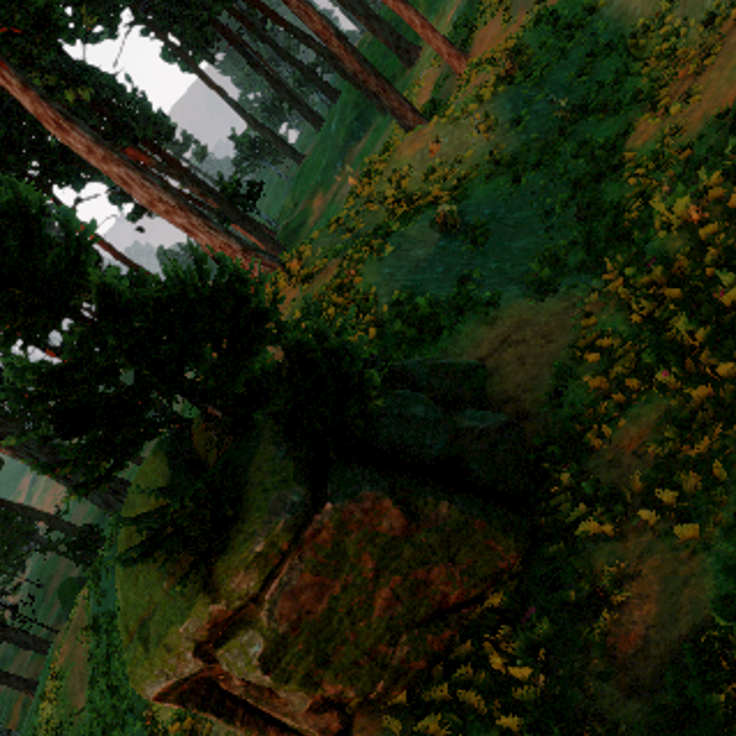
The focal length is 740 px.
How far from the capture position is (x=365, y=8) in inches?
1820

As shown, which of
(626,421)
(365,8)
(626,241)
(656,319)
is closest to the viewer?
(626,421)

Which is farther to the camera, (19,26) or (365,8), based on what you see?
(365,8)

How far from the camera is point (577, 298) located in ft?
37.8

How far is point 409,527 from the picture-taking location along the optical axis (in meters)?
7.31

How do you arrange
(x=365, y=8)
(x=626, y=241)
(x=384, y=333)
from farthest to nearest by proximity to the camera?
(x=365, y=8) → (x=384, y=333) → (x=626, y=241)

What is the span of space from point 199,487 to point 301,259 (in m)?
13.4

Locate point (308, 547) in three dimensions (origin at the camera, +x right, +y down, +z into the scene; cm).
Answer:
(-49, 164, 691)

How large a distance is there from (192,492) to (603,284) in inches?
282

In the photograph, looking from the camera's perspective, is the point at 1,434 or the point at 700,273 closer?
the point at 700,273

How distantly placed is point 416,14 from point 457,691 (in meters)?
27.5

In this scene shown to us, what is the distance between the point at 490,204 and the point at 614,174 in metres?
2.96

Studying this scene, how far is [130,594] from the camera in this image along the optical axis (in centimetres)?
861

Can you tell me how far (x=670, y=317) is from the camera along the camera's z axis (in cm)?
914

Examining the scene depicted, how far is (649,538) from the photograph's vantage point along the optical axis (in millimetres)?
7167

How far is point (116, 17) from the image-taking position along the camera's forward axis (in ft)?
201

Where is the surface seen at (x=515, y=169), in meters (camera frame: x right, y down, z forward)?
(3.57, -4.70, 17.16)

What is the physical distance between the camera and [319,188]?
179 feet

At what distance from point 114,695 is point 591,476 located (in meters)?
25.8

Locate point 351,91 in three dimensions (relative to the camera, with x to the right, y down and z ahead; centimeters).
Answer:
(-72, -1969, 5363)

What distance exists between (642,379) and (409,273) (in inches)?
308

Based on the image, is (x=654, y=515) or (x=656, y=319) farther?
(x=656, y=319)

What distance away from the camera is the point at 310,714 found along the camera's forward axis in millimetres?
8093
